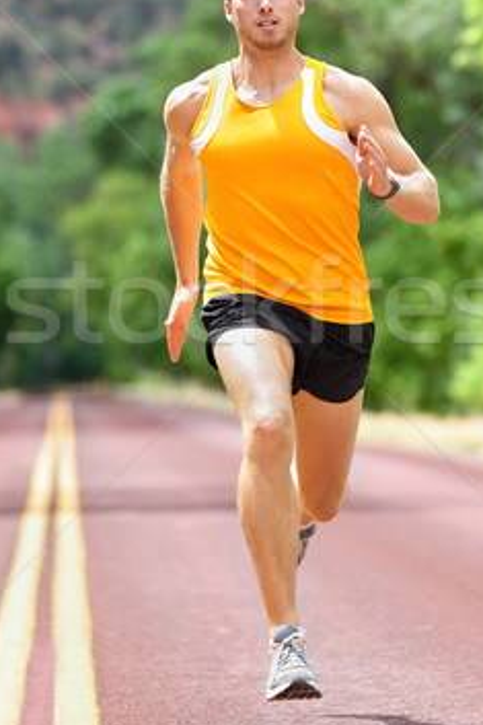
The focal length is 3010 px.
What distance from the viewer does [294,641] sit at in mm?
9221

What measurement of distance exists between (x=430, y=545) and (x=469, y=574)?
2.75 meters

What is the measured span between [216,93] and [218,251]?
1.70 feet

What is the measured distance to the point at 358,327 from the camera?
9.73m

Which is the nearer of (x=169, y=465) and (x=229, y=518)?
(x=229, y=518)

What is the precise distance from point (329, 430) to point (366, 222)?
5645cm

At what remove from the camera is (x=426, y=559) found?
58.0ft

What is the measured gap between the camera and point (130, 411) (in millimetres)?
80038

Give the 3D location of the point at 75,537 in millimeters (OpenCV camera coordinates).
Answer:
(-1120, 1175, 20314)

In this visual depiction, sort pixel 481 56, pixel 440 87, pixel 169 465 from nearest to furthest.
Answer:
pixel 481 56 < pixel 169 465 < pixel 440 87

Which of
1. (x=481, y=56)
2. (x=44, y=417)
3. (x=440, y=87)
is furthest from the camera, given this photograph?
(x=44, y=417)

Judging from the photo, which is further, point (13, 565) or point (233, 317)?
point (13, 565)

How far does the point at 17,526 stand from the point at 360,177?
13.3 metres

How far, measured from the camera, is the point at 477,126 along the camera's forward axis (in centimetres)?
6272

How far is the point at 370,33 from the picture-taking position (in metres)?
63.2

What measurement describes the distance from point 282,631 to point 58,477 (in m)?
22.3

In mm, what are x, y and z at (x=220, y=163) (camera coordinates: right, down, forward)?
(-65, -633, 9554)

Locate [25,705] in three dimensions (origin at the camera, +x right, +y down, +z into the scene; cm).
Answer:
(-72, 115, 1010)

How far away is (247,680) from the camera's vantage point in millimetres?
10862

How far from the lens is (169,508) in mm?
24886

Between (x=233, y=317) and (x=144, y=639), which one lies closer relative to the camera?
(x=233, y=317)

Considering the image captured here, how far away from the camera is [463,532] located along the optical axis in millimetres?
20428

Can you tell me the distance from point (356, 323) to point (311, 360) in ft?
0.64
